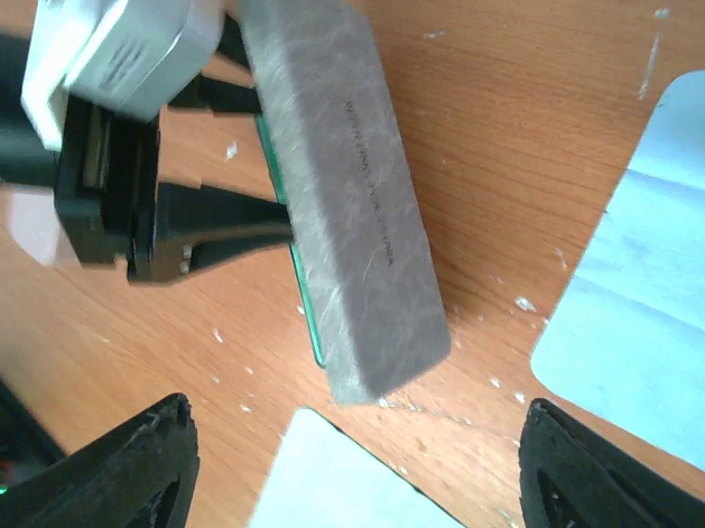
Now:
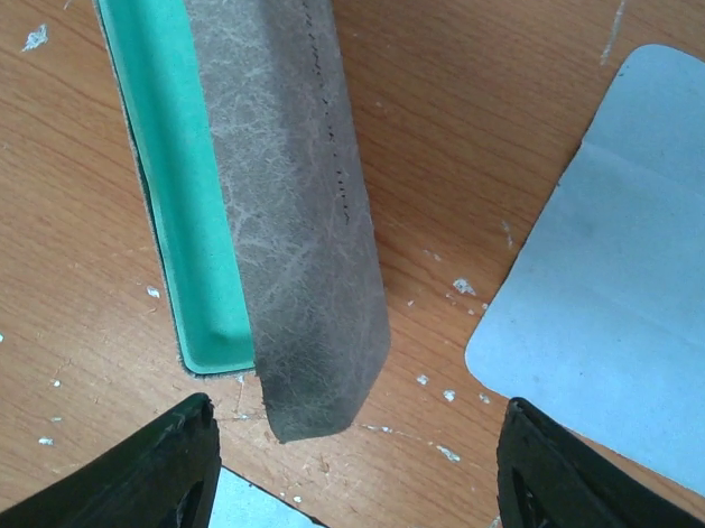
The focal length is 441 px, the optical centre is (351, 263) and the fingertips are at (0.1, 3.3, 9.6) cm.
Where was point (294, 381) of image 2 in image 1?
[339, 368]
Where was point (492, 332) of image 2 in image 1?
[554, 344]
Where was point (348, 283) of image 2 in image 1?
[384, 306]
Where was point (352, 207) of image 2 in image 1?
[399, 253]
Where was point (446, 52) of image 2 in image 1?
[494, 113]
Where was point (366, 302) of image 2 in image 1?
[411, 318]
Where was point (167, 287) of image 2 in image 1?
[304, 307]
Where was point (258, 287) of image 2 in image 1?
[316, 311]
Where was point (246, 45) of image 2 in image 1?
[300, 175]
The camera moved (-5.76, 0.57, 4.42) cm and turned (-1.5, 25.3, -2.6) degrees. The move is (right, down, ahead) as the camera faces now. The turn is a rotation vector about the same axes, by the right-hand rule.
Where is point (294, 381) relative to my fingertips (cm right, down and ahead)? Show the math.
Same point in image 1: (339, 368)
Lens distortion: small
With the camera's turn undone = (339, 368) rotated by (1.5, -25.3, 2.6) degrees = (123, 362)
Shift in x = 123 - 294 = -171 px
Pixels from centre = 123 - 351 = -228 px
Depth = (focal length × move right - pixels from centre × move ahead) / shift = (441 × (-5.76) - (-228) × 4.42) / (-171) = (-2540.16 - (-1007.76)) / (-171) = -1532.4 / (-171) = 9.0 cm
Right of the camera = (x - centre x) × depth / focal length = (294 - 351) × 9.0 / 441 = -1.2 cm
Down from the camera = (y - centre y) × depth / focal length = (381 - 263) × 9.0 / 441 = 2.4 cm
Offset = (right, down, depth) - fingertips = (-1.2, 2.4, 9.0) - (0.1, 3.3, 9.6) = (-1.3, -0.9, -0.6) cm
Between the fingers? maybe
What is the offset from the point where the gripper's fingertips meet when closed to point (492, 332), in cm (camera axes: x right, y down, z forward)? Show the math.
Same point in image 1: (554, 344)
Lens distortion: small
With the camera's turn undone = (554, 344) rotated by (1.5, -25.3, 2.6) degrees = (343, 329)
Shift in x = 343 - 492 = -149 px
Pixels from centre = 343 - 351 = -8 px
Depth = (focal length × move right - pixels from centre × move ahead) / shift = (441 × (-5.76) - (-8) × 4.42) / (-149) = (-2540.16 - (-35.36)) / (-149) = -2504.8 / (-149) = 16.8 cm
Right of the camera = (x - centre x) × depth / focal length = (492 - 351) × 16.8 / 441 = 5.4 cm
Down from the camera = (y - centre y) × depth / focal length = (332 - 263) × 16.8 / 441 = 2.6 cm
Offset = (right, down, depth) - fingertips = (5.4, 2.6, 16.8) - (0.1, 3.3, 9.6) = (5.3, -0.7, 7.2) cm
Between the fingers? no
